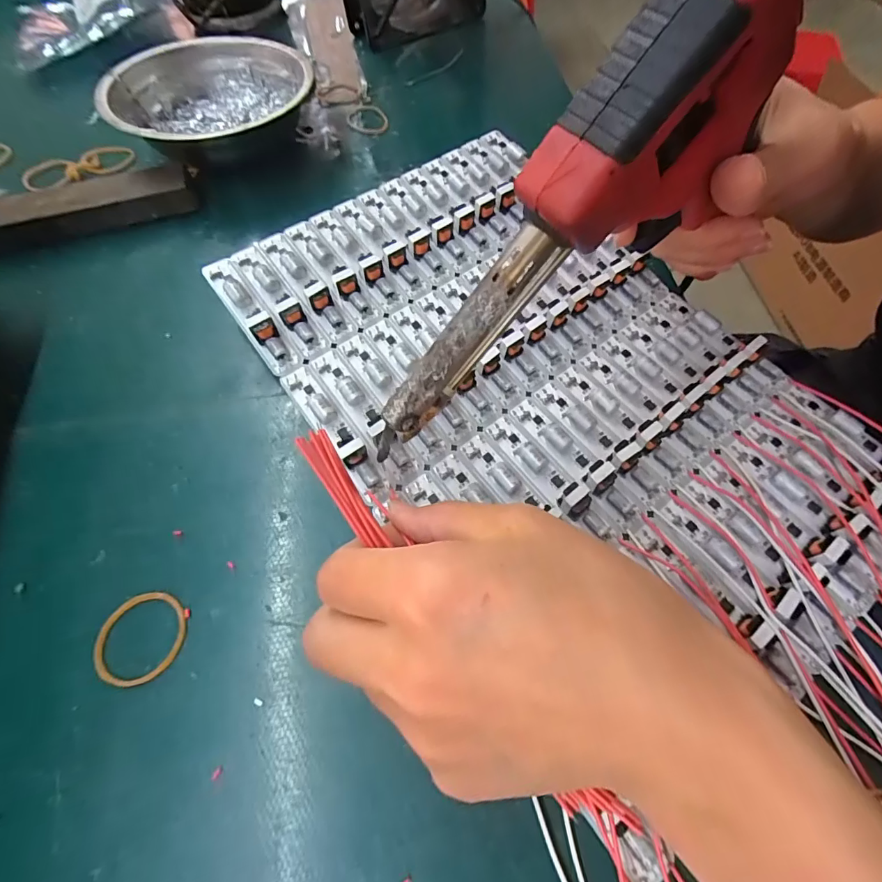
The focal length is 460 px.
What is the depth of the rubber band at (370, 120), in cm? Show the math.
Edges: (346, 120), (388, 120)
True size ≈ 3.1 cm
Size in pixels = 388 - 346 = 42 px
Depth = focal length · true size / size in pixels = 460 · 3.1 / 42 = 34.0 cm
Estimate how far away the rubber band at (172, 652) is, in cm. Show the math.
Edges: (140, 593), (140, 686)
True size ≈ 3.4 cm
Size in pixels = 686 - 593 = 93 px
Depth = focal length · true size / size in pixels = 460 · 3.4 / 93 = 16.8 cm
